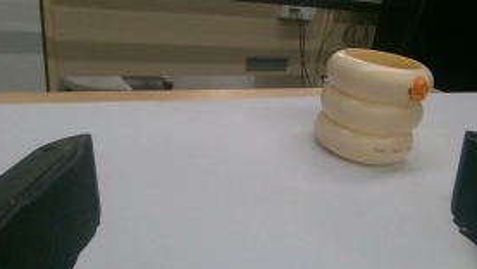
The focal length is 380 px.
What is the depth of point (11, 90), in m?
1.309
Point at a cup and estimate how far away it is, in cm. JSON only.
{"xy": [372, 106], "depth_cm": 35.2}
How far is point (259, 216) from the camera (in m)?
0.278
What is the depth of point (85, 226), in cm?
8.3
